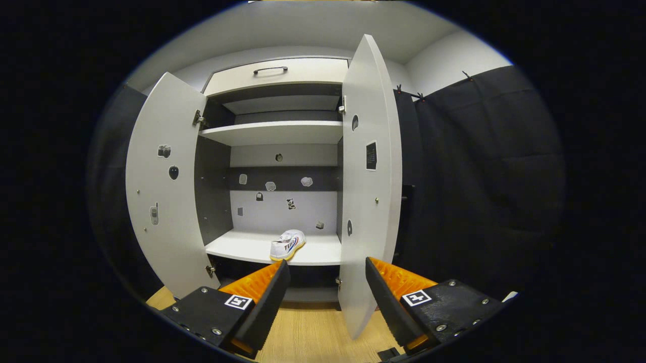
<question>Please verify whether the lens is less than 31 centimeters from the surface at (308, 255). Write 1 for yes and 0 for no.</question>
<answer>0</answer>
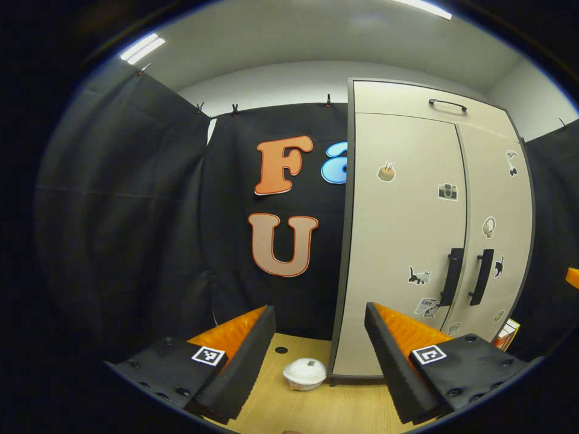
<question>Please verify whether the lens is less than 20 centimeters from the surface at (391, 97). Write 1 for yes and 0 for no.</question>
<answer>0</answer>
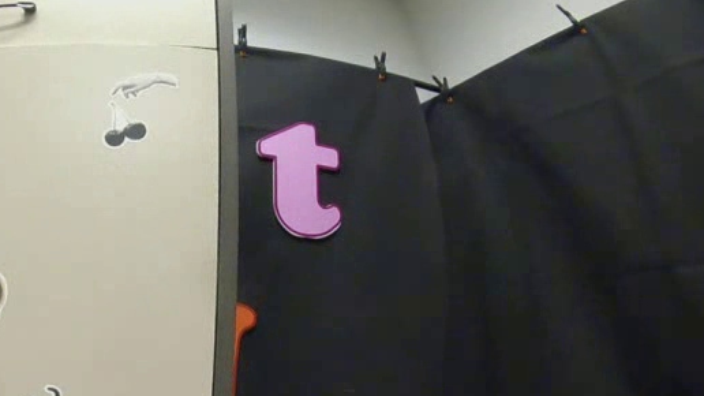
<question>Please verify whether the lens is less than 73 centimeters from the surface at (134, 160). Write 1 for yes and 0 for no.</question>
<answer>1</answer>
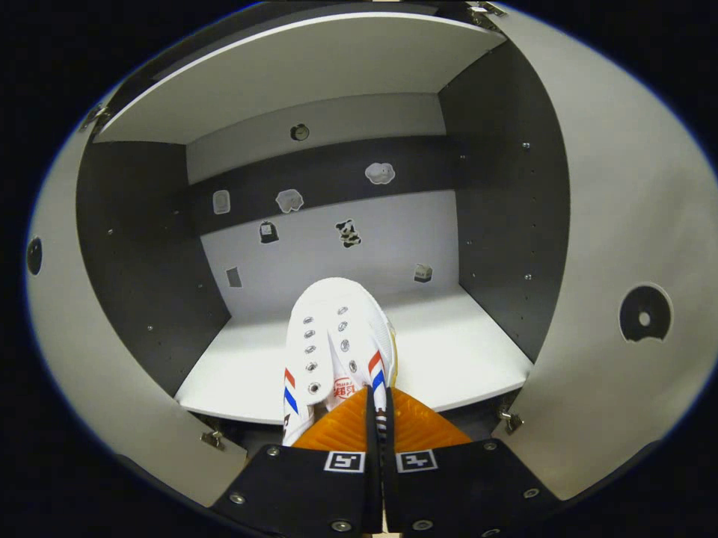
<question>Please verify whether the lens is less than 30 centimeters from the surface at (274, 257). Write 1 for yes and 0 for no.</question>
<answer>0</answer>
